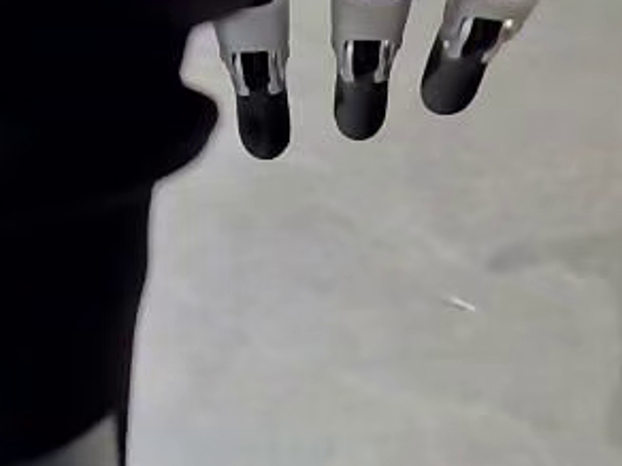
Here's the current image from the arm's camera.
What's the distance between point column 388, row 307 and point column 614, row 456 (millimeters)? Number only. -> 151
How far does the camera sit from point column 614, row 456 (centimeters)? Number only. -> 35.9
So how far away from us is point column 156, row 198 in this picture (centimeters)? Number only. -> 34.6
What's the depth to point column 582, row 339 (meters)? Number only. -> 0.382
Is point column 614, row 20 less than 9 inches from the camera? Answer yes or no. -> No.
